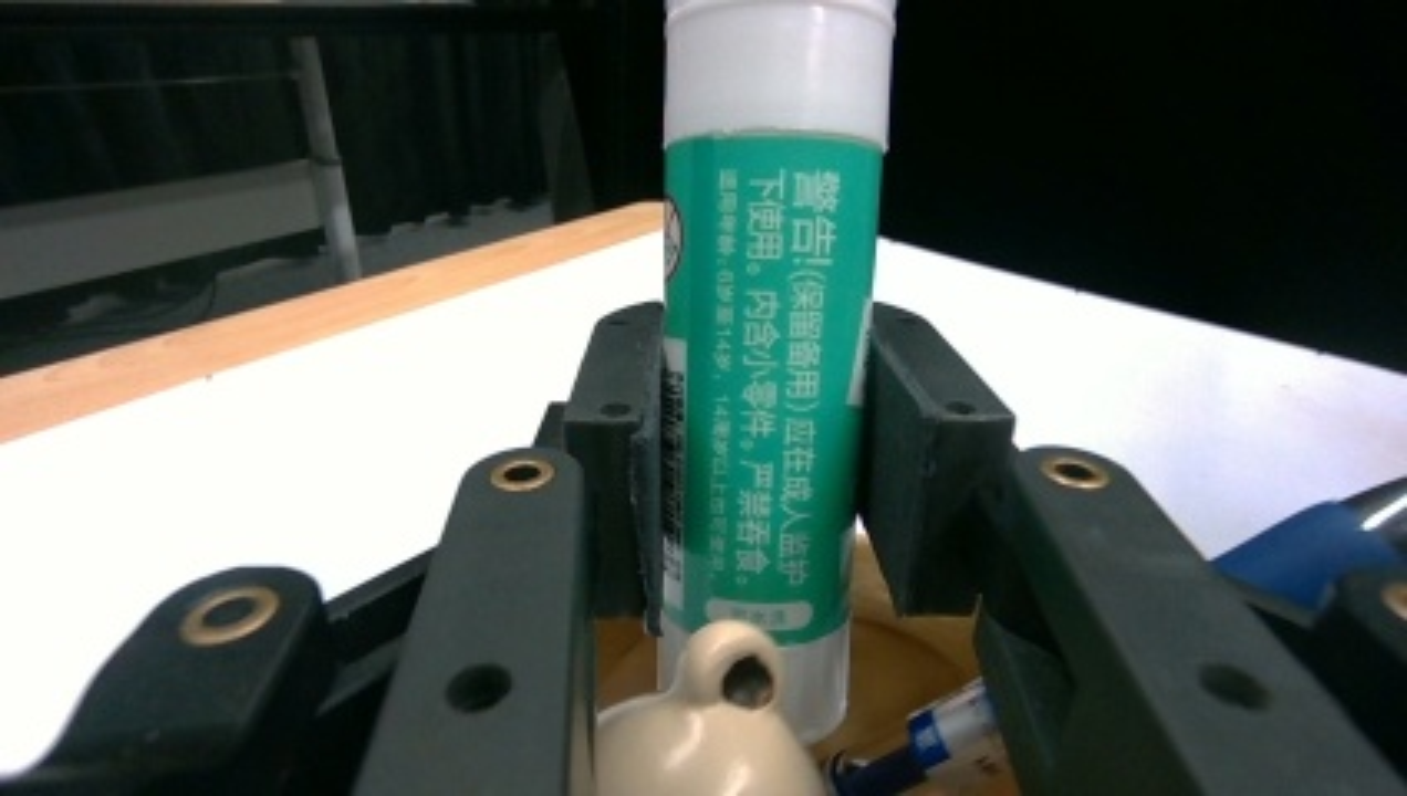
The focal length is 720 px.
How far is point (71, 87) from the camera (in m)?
1.470
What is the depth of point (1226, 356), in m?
0.380
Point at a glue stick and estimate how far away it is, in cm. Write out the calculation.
Pixel: (764, 356)
Opposite edges: (665, 371), (864, 373)
Size in pixels = √((864 − 665)² + (373 − 371)²) = 199 px
Real size ≈ 2.5 cm
Distance = focal length × real size ÷ size in pixels = 720 × 2.5 ÷ 199 = 9.0 cm
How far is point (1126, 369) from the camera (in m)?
0.359
